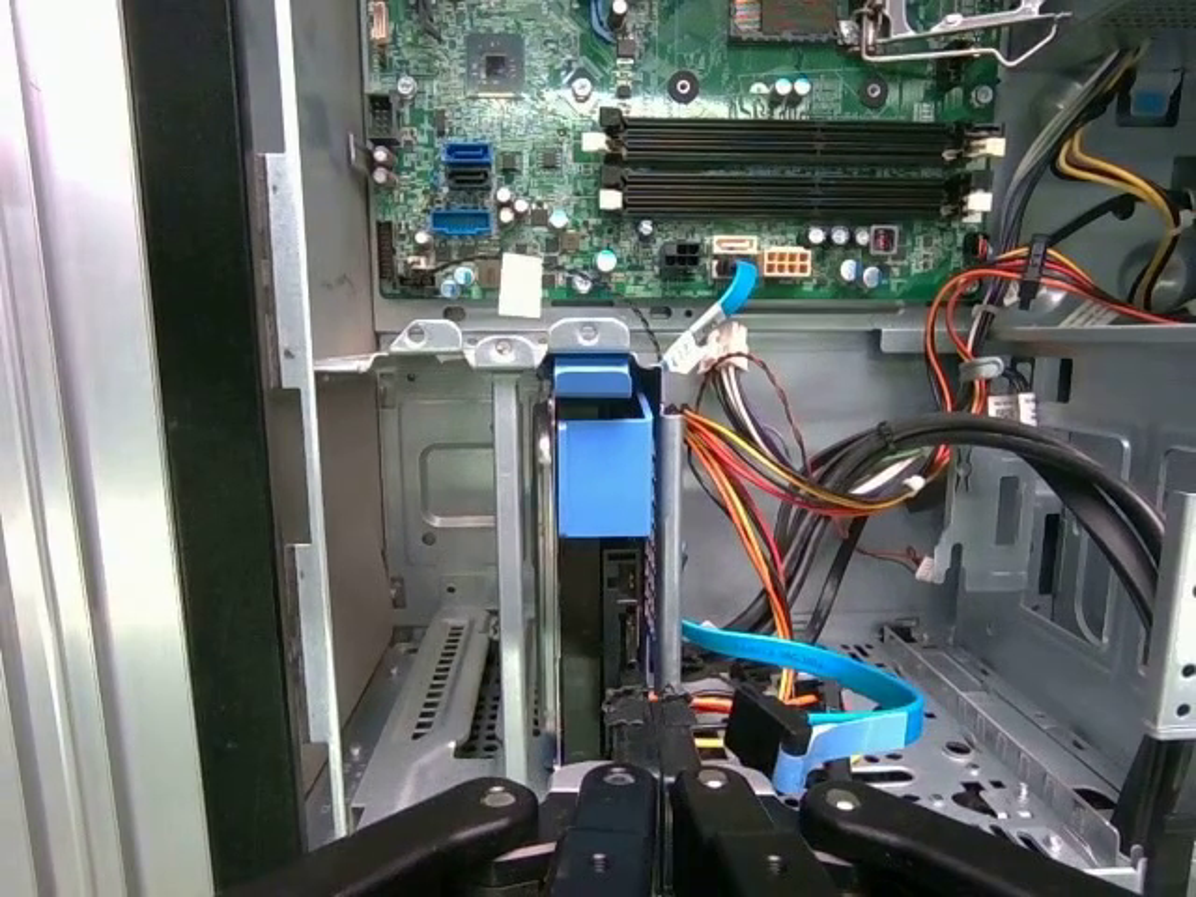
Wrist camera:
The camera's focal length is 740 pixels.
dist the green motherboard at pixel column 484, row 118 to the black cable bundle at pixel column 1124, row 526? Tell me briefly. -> Just about 10.2 inches.
